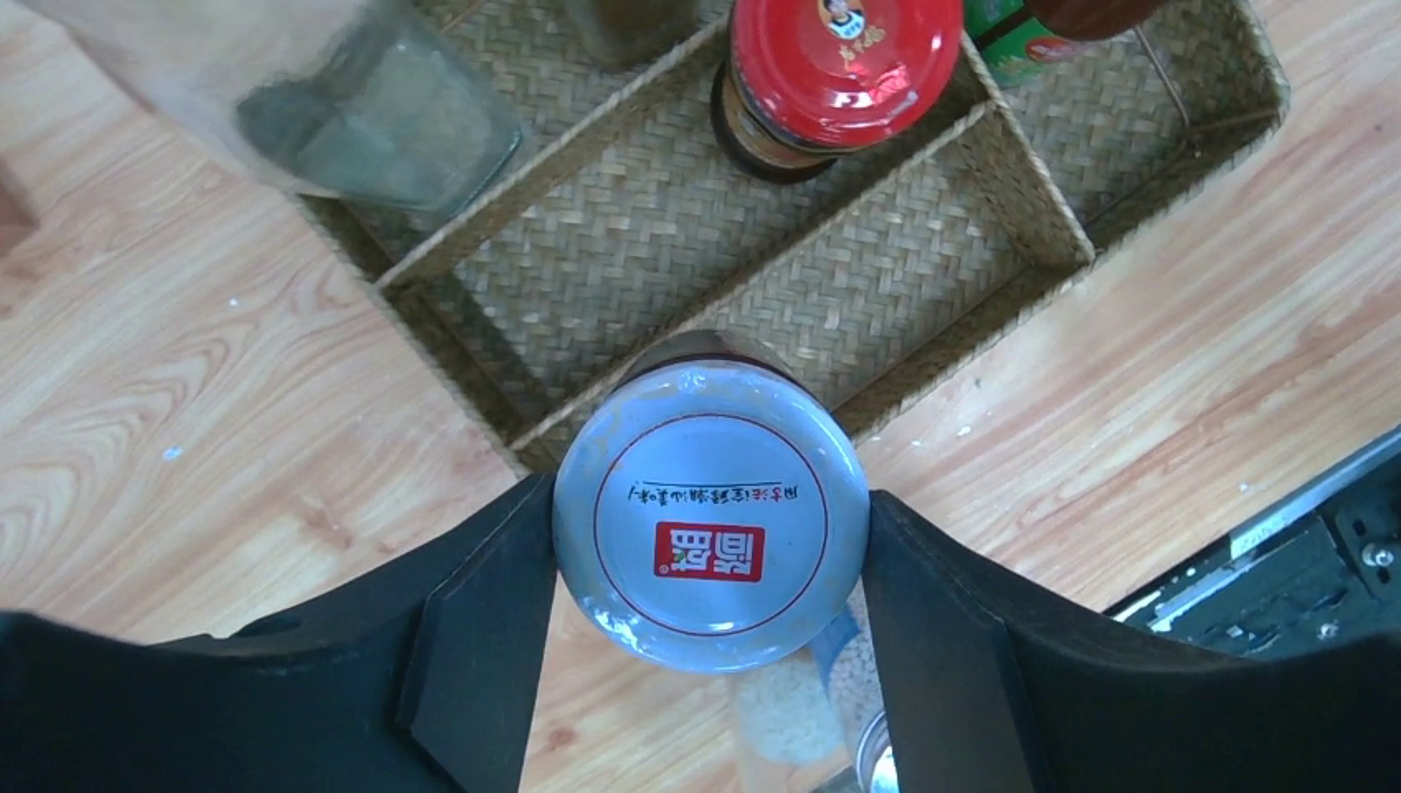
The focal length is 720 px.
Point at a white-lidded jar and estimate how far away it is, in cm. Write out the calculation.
Location: (711, 512)
Edges: (699, 672), (722, 359)
Apparent size = sqrt((722 - 699)^2 + (672 - 359)^2) = 314 px
Physical size ≈ 6.2 cm
Depth = focal length * physical size / apparent size = 720 * 6.2 / 314 = 14.2 cm
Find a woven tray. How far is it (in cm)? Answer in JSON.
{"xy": [926, 265], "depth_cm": 35.2}
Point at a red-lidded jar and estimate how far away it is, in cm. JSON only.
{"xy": [843, 58], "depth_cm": 20.1}
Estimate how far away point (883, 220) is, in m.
0.346
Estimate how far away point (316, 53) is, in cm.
16.7
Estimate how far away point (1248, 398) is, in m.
0.378
